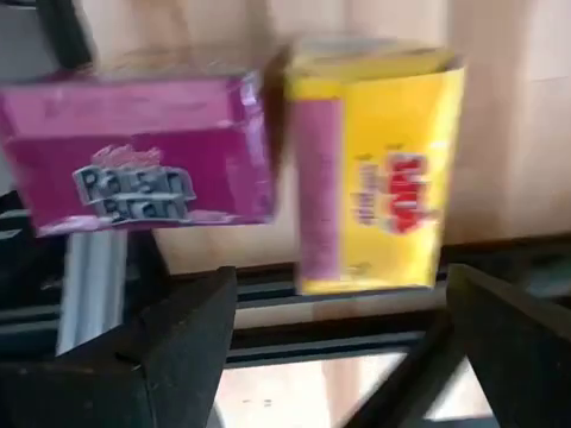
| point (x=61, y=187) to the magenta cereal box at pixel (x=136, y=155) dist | 2.4cm |
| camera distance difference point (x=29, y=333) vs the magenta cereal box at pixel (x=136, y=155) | 17.3cm |
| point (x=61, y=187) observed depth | 10.4cm |
